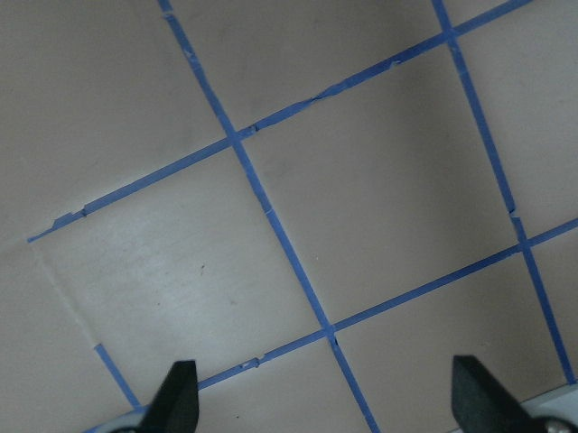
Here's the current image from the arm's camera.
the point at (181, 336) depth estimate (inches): 18.9
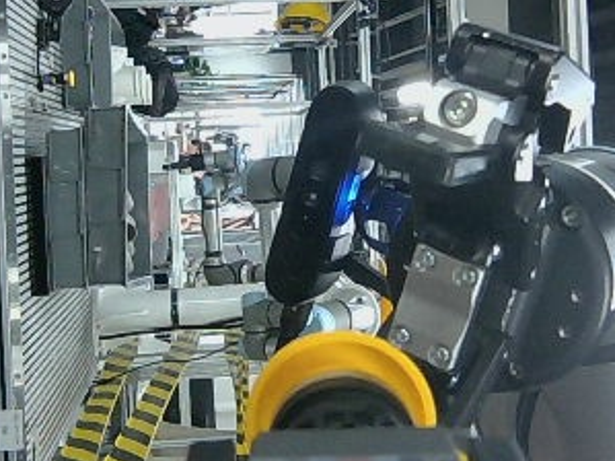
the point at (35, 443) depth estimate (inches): 80.3
